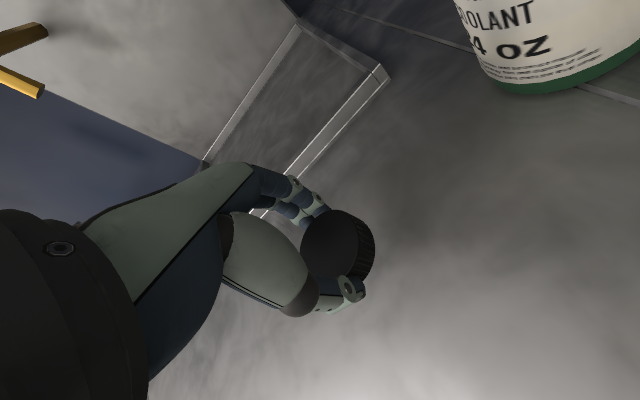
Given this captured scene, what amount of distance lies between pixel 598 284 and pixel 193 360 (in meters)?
0.429

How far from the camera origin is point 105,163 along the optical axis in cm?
62.1

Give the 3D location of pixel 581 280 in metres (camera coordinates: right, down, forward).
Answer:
(0.127, 0.039, 0.116)

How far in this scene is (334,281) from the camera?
0.111 m

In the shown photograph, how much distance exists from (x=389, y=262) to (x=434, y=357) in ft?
0.212

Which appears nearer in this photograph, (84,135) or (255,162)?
(255,162)

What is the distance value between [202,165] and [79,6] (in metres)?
0.318

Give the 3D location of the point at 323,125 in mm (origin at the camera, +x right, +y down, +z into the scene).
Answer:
(4, -86, 275)

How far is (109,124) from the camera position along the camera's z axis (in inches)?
22.29

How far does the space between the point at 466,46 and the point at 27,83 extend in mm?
491

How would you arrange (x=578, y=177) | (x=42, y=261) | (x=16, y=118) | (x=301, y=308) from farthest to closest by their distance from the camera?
(x=16, y=118) → (x=578, y=177) → (x=301, y=308) → (x=42, y=261)

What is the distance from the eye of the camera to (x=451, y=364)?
0.139m

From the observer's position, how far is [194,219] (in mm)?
68

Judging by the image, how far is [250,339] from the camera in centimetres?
27.0

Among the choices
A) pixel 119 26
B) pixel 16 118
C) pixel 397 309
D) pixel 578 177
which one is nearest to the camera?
pixel 578 177

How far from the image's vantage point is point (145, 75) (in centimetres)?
46.2

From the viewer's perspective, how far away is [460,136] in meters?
0.183

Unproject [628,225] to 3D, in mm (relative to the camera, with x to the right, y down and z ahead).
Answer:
(145, 12, 112)

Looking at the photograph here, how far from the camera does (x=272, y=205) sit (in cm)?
15.8

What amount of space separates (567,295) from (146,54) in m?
0.634

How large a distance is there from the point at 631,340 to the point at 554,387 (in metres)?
0.037

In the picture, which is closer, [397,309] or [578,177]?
[578,177]
